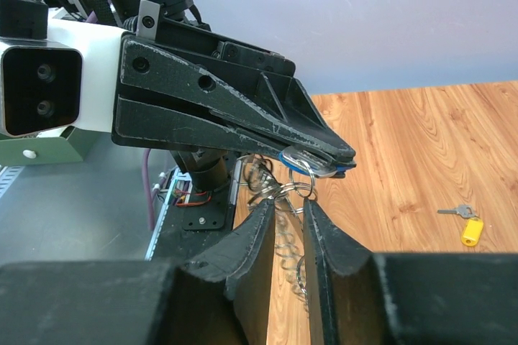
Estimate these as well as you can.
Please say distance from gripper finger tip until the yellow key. ~40.4cm
